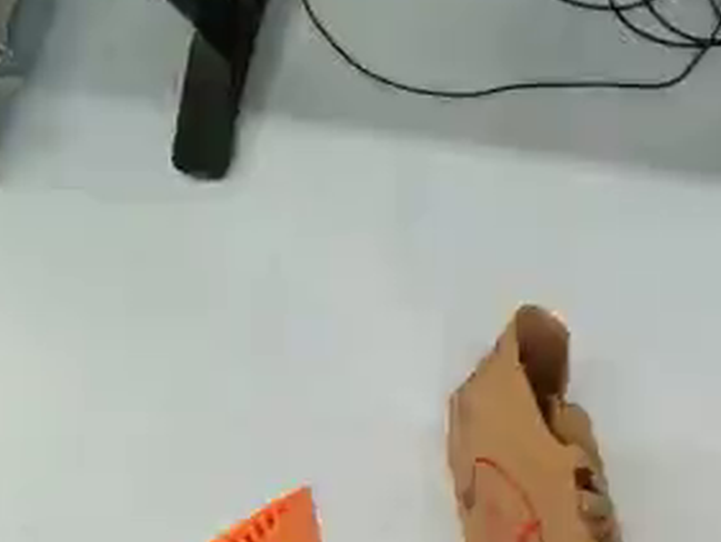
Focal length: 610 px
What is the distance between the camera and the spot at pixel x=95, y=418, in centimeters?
Approximately 97.8 centimeters.
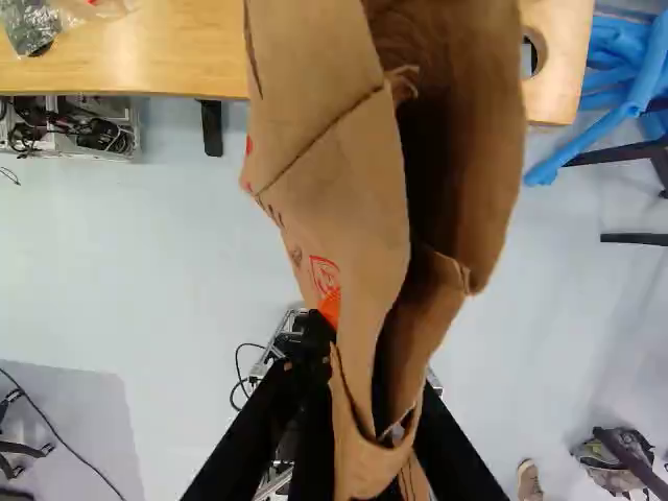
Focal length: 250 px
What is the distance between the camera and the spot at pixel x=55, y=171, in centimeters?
Approximately 114.3 centimeters.
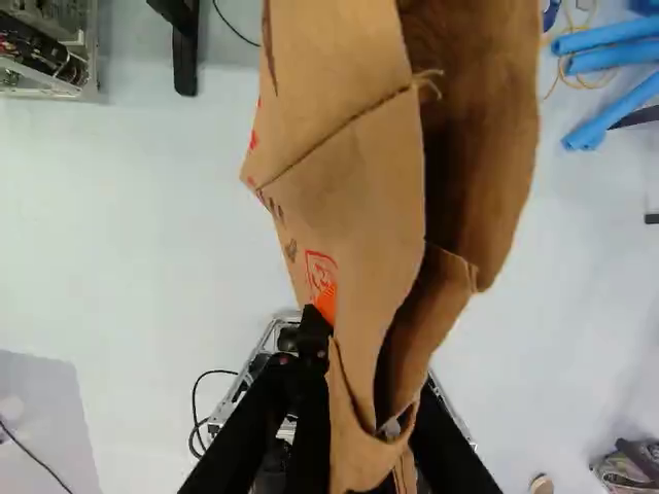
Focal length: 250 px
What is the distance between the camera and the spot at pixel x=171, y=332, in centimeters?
Approximately 108.9 centimeters.
